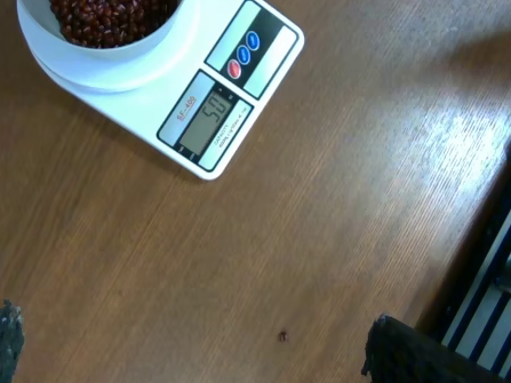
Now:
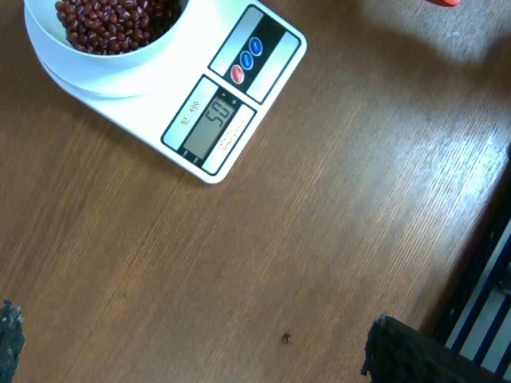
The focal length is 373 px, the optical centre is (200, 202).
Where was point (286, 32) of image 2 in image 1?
[283, 26]
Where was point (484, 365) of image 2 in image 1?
[480, 362]
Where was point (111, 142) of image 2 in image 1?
[106, 137]
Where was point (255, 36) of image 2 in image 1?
[252, 30]
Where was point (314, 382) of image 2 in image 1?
[311, 379]
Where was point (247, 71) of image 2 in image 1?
[244, 66]
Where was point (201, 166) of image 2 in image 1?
[198, 162]
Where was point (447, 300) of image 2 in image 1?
[444, 296]
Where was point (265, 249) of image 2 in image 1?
[262, 246]
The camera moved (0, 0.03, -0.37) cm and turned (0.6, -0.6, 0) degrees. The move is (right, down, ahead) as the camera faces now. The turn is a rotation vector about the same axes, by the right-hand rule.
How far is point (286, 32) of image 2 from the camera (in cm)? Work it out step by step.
Same point in image 1: (283, 26)
Lens distortion: small
With the camera's turn undone = (283, 26) rotated by (-0.6, 0.6, 0) degrees = (287, 30)
Shift in y = 30 - 32 = -2 px, too small to triangulate
Depth ≈ 31.8 cm
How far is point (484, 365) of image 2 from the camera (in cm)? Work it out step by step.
Same point in image 1: (480, 362)
Lens distortion: small
With the camera's turn undone = (480, 362) rotated by (-0.6, 0.6, 0) degrees = (487, 368)
Shift in x = 487 - 484 = 3 px, too small to triangulate
Depth ≈ 30.7 cm
